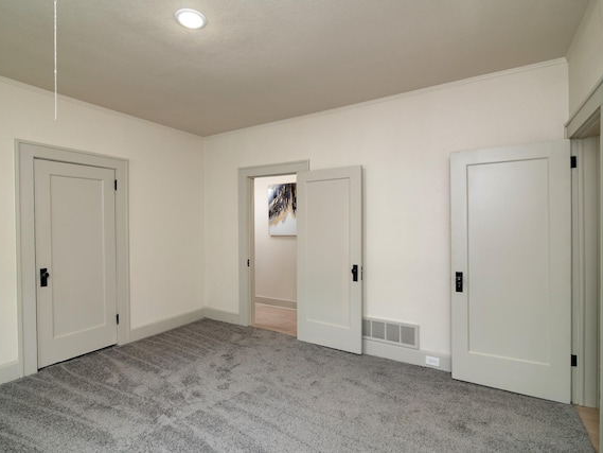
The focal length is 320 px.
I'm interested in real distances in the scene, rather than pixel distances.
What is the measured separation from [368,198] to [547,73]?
6.13ft

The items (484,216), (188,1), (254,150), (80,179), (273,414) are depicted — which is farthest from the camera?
(254,150)

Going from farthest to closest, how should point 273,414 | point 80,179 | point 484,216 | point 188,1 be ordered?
1. point 80,179
2. point 484,216
3. point 273,414
4. point 188,1

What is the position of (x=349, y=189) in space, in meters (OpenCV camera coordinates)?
(0.54, -0.42, 3.62)

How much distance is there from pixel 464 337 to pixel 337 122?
2.64 metres

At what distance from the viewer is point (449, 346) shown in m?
3.16

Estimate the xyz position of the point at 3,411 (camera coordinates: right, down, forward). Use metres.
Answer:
(-2.31, 1.43, 2.36)

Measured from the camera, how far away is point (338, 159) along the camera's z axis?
3.80 meters

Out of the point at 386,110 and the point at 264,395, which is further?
the point at 386,110

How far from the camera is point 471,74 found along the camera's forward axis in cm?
299

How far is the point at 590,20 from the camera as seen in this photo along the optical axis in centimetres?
208

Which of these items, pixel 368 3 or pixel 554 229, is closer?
pixel 368 3

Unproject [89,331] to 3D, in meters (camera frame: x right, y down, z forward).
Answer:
(-2.42, 1.19, 3.51)

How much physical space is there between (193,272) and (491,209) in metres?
3.94

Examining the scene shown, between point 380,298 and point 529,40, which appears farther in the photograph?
point 380,298

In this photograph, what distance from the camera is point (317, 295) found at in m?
3.85

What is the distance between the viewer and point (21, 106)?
2952mm

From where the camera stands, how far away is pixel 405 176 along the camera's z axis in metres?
3.39

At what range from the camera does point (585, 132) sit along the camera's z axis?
7.93 ft

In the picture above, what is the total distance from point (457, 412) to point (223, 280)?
11.2 feet

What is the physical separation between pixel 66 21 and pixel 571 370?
4.53 meters

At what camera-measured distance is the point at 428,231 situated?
3.27m

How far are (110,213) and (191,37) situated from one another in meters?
2.42
